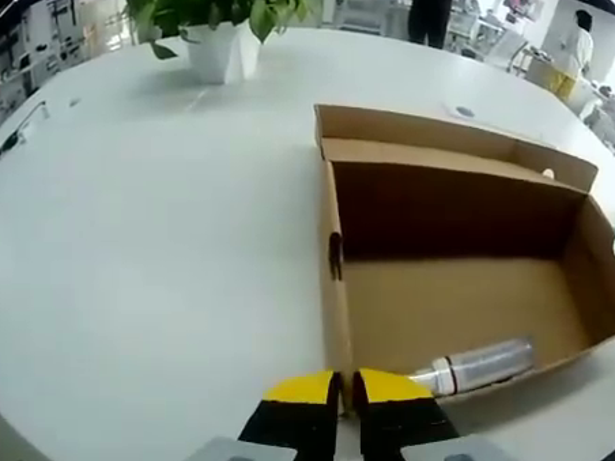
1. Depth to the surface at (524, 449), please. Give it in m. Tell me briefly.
The camera is separated from the surface at (524, 449) by 0.13 m.
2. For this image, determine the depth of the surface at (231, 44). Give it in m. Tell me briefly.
Seen from the camera, the surface at (231, 44) lies at a depth of 0.42 m.
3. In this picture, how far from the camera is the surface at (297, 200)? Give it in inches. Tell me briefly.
The surface at (297, 200) appears at a camera distance of 11 in.
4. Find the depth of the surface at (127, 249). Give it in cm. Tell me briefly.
Relative to the camera, the surface at (127, 249) sits at a depth of 25 cm.
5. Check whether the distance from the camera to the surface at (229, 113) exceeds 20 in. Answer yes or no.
No.
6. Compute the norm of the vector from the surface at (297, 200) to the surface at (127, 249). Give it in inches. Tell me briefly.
Measured in 3D, the distance from the surface at (297, 200) to the surface at (127, 249) is 7 in.
